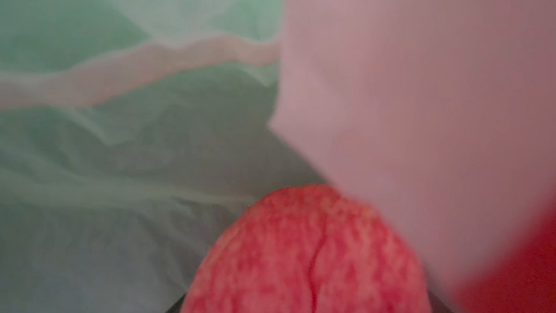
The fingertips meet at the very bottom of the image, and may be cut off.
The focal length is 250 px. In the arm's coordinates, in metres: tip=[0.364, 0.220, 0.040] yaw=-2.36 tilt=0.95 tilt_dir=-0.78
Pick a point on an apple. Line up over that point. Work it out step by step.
Apple: at (306, 252)
Going straight down, the gripper lands at: (296, 308)
Gap right in the image ≈ 0.003 m
Gap up in the image ≈ 0.012 m
Image right, in the arm's axes = (cos(yaw), sin(yaw)) = (cos(-2.36), sin(-2.36)) = (-0.710, -0.704)
Image up, in the arm's axes = (-sin(yaw), cos(yaw)) = (0.704, -0.710)
Move = gap right * image right + gap up * image up = 0.003 * (-0.710, -0.704) + 0.012 * (0.704, -0.710) = (0.006, -0.011) m
Target = tip + move = (0.364, 0.220) + (0.006, -0.011) = (0.370, 0.209) m
Distance to move = sqrt(0.006^2 + (-0.011)^2) = 0.013 m
Lined up already (within 0.02 m)? 0.013 < 0.02, so yes
